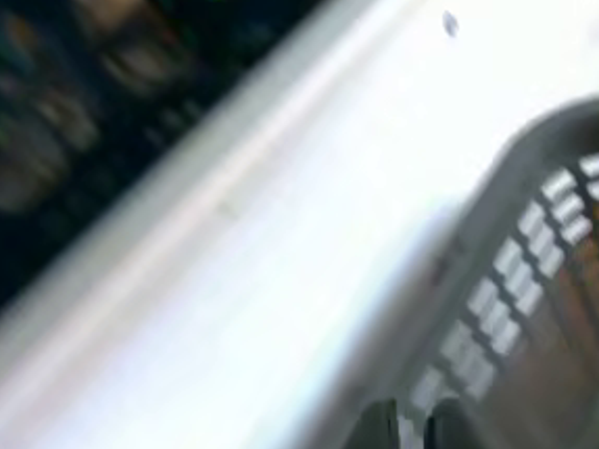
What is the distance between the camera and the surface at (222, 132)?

Around 17.3 in.

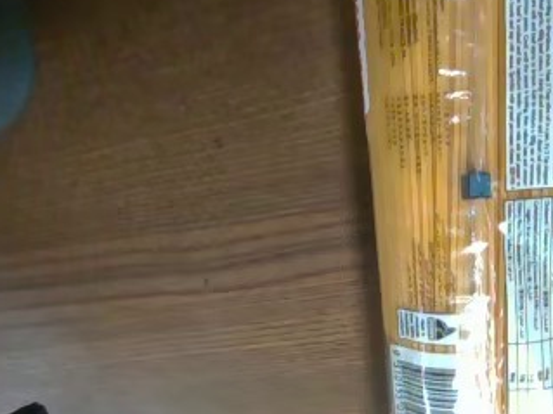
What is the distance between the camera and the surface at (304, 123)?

Around 8.6 in.

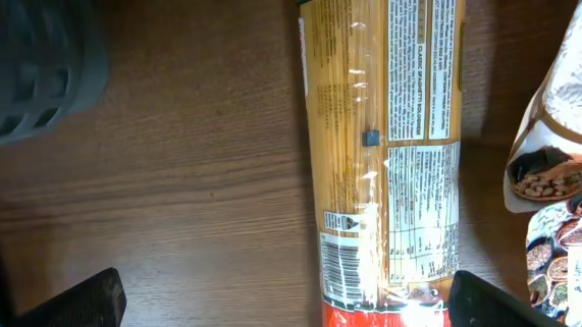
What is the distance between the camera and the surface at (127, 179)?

Around 9.9 in.

